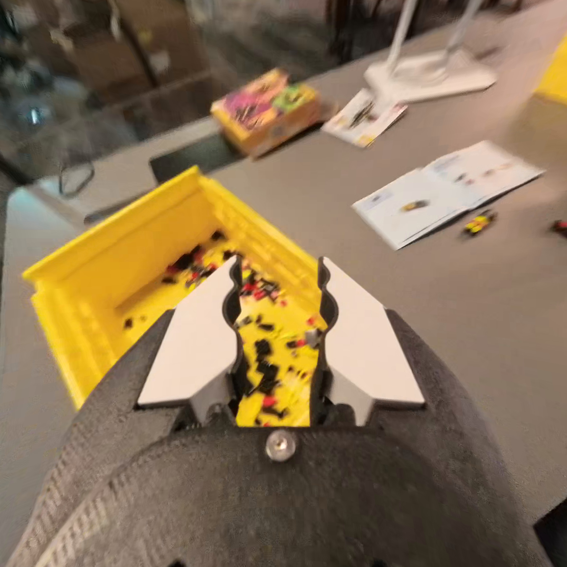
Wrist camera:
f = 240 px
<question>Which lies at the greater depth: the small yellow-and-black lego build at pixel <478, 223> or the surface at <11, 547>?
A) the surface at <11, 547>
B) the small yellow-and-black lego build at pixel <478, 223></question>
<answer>B</answer>
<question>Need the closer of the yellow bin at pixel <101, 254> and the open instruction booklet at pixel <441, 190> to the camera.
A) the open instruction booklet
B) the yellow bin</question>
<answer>B</answer>
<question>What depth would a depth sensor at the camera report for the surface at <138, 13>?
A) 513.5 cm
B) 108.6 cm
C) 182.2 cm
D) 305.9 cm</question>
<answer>C</answer>
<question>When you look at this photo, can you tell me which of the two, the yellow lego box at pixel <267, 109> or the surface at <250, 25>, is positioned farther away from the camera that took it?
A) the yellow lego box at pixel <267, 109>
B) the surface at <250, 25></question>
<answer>B</answer>
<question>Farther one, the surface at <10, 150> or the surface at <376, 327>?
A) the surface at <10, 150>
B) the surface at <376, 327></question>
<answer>A</answer>
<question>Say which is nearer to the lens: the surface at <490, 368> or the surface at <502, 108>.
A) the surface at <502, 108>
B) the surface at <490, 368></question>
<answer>B</answer>
